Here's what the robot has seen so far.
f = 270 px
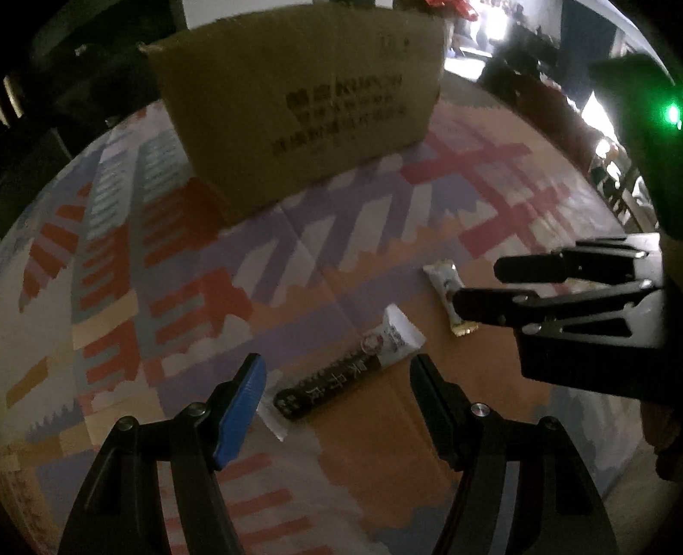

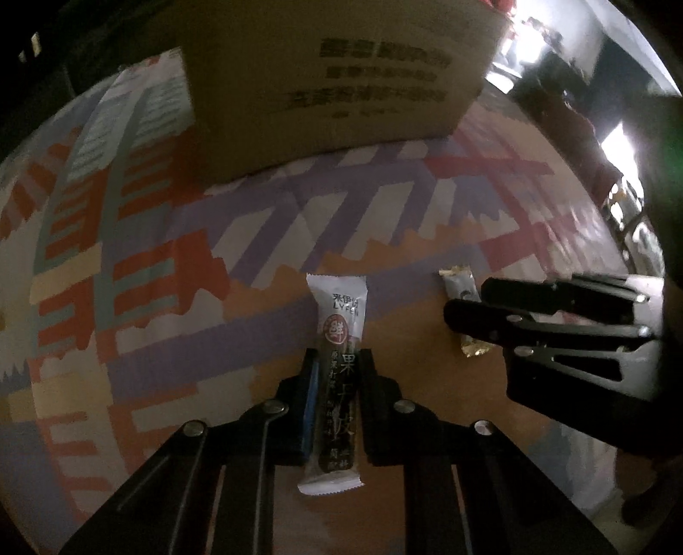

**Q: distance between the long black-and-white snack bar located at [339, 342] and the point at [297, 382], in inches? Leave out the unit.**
1.1

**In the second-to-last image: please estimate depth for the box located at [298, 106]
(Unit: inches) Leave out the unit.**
5.8

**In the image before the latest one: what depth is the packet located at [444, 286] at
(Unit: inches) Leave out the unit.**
6.8

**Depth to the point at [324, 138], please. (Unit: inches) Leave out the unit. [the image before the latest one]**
7.3

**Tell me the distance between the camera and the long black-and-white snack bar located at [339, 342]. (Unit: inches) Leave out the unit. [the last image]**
4.5

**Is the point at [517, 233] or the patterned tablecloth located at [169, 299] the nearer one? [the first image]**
patterned tablecloth located at [169, 299]

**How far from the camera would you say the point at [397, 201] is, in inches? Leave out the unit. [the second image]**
7.1

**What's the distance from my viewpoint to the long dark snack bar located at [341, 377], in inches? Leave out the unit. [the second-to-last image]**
5.5

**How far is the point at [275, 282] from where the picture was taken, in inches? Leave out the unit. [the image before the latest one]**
7.1

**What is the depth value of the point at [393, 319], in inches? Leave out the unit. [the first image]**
6.2

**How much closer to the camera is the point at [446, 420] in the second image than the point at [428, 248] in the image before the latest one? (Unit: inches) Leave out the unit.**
2.9

